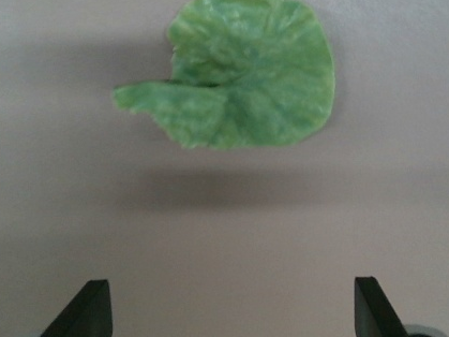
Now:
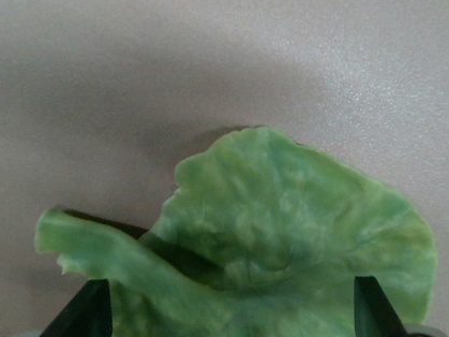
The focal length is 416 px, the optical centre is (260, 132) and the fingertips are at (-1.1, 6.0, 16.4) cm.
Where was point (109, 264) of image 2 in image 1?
[155, 98]
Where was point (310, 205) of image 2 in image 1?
[248, 27]
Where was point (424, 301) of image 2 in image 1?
[329, 49]
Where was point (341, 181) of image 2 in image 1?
[257, 6]
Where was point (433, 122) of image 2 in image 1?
out of view
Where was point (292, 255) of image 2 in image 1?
[247, 57]
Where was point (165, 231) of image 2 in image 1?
[178, 73]
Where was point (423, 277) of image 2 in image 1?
[318, 36]
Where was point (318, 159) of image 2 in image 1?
out of view
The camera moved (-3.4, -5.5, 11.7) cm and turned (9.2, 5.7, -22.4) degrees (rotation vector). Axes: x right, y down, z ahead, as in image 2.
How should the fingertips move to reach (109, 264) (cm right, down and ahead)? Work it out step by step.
In image 1: (155, 98)
Lens distortion: small
Corrected for the turn = (155, 98) rotated by (-9.2, -5.7, 22.4) degrees = (120, 117)
Shift in y = 117 − 264 = -147 px
Pixels from centre = 117 − 132 = -15 px
Depth = (focal length × move down − pixels from centre × move ahead) / shift = (416 × (-5.5) − (-15) × 11.7) / (-147) = (-2288 − (-175.5)) / (-147) = -2112.5 / (-147) = 14.4 cm
Right of the camera = (x − centre x) × depth / focal length = (109 − 260) × 14.4 / 416 = -5.2 cm
Down from the camera = (y − centre y) × depth / focal length = (264 − 132) × 14.4 / 416 = 4.6 cm
Offset = (right, down, depth) − fingertips = (-5.2, 4.6, 14.4) − (-1.1, 6.0, 16.4) = (-4.1, -1.4, -2.0) cm
Is that point where the fingertips would close? maybe
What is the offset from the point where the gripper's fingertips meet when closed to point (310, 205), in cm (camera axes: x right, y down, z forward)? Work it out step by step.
In image 1: (248, 27)
Lens distortion: small
Corrected for the turn = (248, 27) rotated by (-9.2, -5.7, 22.4) degrees = (236, 89)
Shift in y = 89 − 205 = -116 px
Pixels from centre = 89 − 132 = -43 px
Depth = (focal length × move down − pixels from centre × move ahead) / shift = (416 × (-5.5) − (-43) × 11.7) / (-116) = (-2288 − (-503.1)) / (-116) = -1784.9 / (-116) = 15.4 cm
Right of the camera = (x − centre x) × depth / focal length = (310 − 260) × 15.4 / 416 = 1.9 cm
Down from the camera = (y − centre y) × depth / focal length = (205 − 132) × 15.4 / 416 = 2.7 cm
Offset = (right, down, depth) − fingertips = (1.9, 2.7, 15.4) − (-1.1, 6.0, 16.4) = (3.0, -3.3, -1.0) cm
Is that point where the fingertips would close? no
